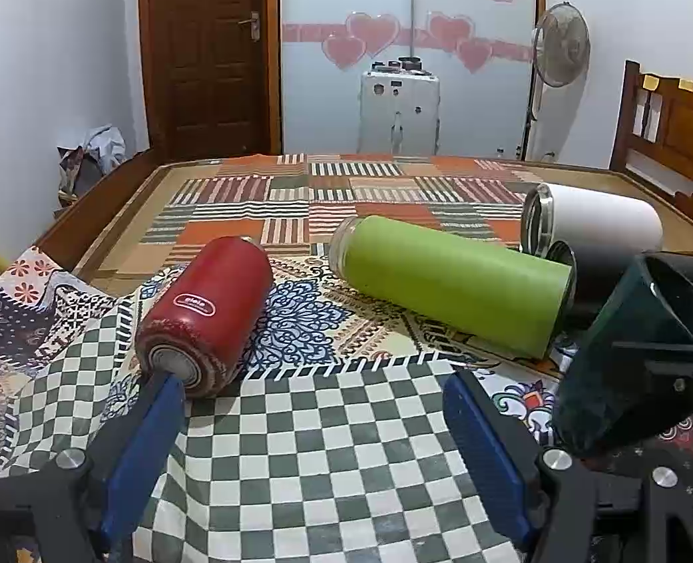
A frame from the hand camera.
the spot at (469, 236) or the spot at (245, 398) in front: The spot at (245, 398).
the spot at (6, 281) or the spot at (299, 22) in front: The spot at (6, 281).
the spot at (640, 77) or the spot at (472, 326) in front: The spot at (472, 326).
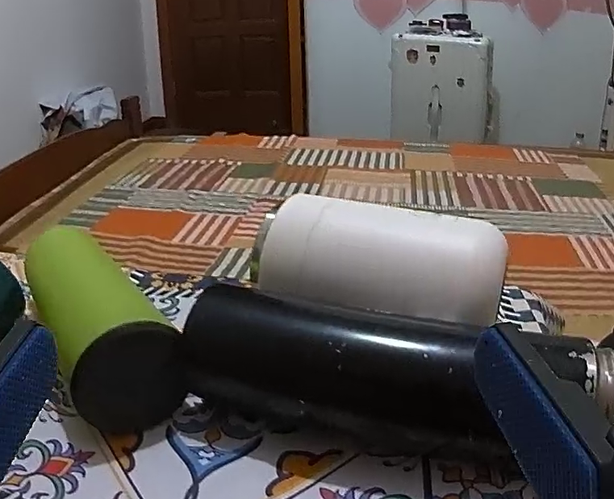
the spot at (190, 78) or the spot at (305, 413) in front: The spot at (305, 413).
the spot at (598, 368) or the spot at (154, 1) in front: The spot at (598, 368).
the spot at (369, 35) or the spot at (198, 305) in front: The spot at (198, 305).
